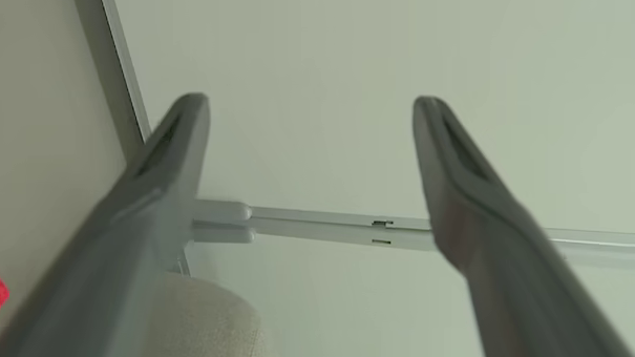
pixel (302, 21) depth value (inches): 27.3
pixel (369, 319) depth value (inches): 45.4
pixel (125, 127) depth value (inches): 36.9
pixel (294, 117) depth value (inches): 32.1
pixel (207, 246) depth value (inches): 41.8
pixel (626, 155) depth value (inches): 30.5
